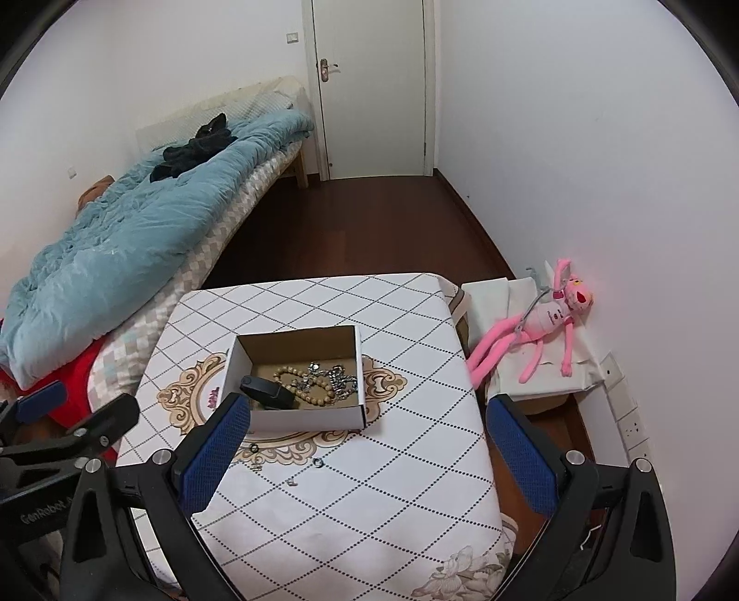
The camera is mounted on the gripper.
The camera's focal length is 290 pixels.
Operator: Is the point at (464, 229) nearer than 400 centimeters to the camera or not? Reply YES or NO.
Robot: YES
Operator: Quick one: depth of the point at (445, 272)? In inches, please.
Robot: 50.0 inches
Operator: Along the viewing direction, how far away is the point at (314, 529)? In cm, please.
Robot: 25.4 centimeters
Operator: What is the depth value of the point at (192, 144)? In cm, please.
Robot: 112.0 centimeters
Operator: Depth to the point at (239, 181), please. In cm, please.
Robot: 92.9 centimeters
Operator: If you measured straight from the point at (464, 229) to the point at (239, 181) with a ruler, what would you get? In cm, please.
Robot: 121.6 centimeters
